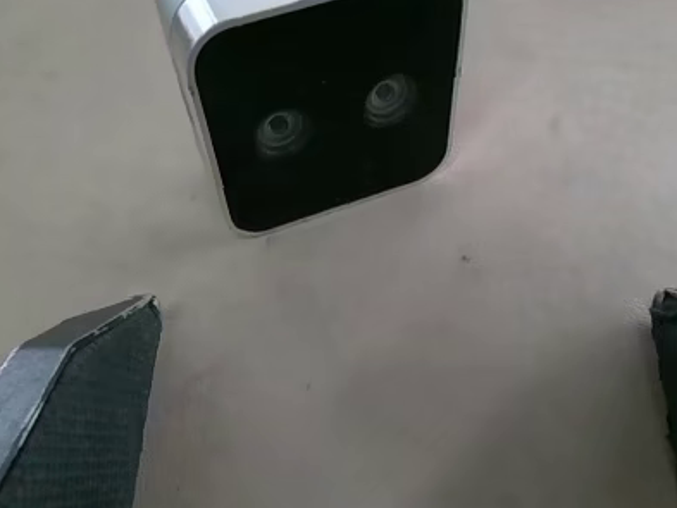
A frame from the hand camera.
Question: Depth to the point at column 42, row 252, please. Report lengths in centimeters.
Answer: About 11.4 centimeters

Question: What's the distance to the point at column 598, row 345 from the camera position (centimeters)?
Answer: About 10.2 centimeters

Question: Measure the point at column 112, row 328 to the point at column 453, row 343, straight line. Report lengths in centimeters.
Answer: About 5.0 centimeters

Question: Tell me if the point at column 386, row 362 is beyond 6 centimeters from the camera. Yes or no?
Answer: Yes

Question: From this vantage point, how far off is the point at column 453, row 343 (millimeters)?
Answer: About 104 millimeters

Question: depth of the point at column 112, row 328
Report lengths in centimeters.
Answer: About 8.3 centimeters

